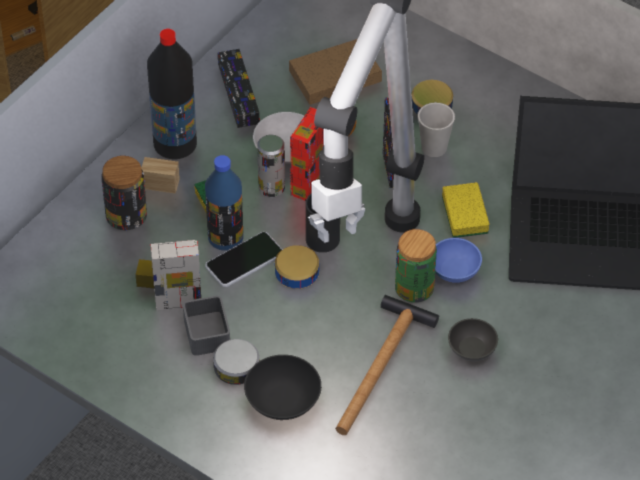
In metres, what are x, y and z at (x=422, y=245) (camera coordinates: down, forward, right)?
(0.010, 4.044, 0.190)

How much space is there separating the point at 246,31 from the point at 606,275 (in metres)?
0.964

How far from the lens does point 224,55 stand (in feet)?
14.737

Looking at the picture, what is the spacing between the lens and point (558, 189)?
14.078 feet

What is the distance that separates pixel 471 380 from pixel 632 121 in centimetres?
61.0

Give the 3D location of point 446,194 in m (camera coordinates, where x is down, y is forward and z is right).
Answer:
(-0.089, 4.265, 0.248)

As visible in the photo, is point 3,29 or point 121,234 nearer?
point 121,234

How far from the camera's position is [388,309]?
13.474ft

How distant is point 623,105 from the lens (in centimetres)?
417.7

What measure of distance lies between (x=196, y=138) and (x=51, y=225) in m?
0.349

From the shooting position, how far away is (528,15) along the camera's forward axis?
4408mm

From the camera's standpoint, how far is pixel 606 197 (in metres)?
4.286

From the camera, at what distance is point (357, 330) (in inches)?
161.10

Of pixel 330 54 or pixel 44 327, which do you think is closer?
pixel 44 327

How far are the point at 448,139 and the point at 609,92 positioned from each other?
0.352 meters

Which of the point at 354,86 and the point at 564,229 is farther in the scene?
the point at 564,229

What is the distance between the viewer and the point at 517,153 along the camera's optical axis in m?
4.253
